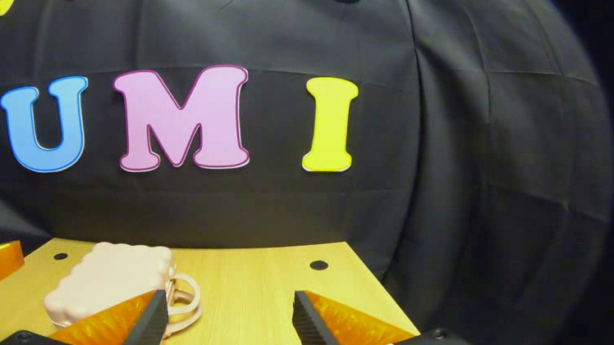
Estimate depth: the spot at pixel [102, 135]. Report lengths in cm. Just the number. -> 52.4
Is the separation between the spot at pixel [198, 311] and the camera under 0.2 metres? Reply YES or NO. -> NO
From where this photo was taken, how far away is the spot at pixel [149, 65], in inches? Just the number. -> 21.0
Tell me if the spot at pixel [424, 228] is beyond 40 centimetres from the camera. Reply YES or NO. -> YES
